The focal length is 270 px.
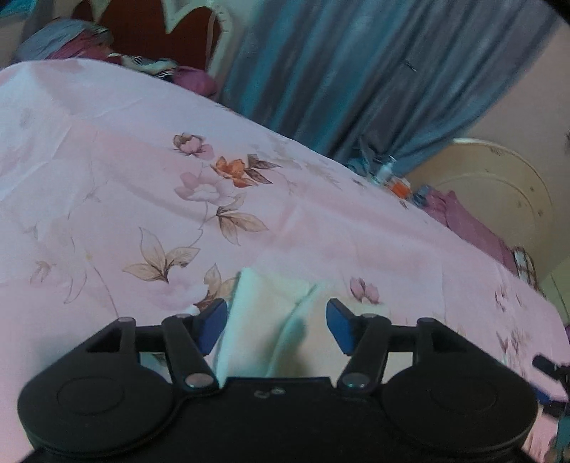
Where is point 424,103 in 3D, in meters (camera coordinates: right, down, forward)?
(0.794, -0.756, 1.144)

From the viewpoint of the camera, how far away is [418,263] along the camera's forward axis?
33.7 cm

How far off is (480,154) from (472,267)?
1332 mm

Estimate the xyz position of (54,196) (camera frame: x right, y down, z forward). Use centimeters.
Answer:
(-21.0, -4.3, 17.9)

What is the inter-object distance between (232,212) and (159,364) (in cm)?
15.6

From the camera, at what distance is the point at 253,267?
9.02 inches

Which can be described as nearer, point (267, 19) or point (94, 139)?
point (94, 139)

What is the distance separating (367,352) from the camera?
75 mm

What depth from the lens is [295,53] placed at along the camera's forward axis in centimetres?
111.1

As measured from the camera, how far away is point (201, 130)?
31.8 centimetres

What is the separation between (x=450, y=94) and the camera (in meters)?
1.065

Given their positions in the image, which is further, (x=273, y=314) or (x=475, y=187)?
(x=475, y=187)

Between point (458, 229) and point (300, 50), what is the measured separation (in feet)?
4.307

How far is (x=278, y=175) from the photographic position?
1.052 feet

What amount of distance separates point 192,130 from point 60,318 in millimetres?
269

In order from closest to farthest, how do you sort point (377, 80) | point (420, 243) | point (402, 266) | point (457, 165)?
point (402, 266) → point (420, 243) → point (377, 80) → point (457, 165)

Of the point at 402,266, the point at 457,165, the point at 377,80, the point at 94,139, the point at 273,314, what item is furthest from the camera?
the point at 457,165

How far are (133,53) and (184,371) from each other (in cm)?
187.5

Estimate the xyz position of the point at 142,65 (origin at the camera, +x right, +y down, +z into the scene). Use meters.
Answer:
(-0.730, -0.944, 1.045)

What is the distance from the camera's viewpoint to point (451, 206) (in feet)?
4.609

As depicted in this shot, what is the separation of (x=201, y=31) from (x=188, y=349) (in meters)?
1.637

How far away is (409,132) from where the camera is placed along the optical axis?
128.5 centimetres

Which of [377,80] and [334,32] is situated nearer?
[334,32]
